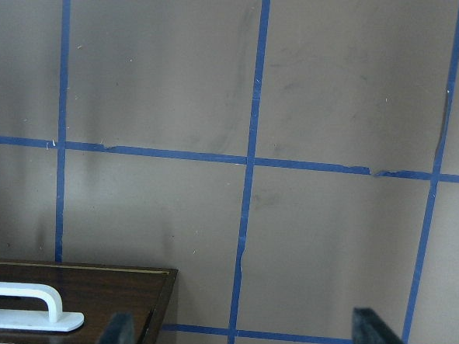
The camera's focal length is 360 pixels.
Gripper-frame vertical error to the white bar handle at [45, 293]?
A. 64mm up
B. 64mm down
B
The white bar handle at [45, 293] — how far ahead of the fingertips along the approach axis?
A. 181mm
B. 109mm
A
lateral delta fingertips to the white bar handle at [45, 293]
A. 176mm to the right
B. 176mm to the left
B
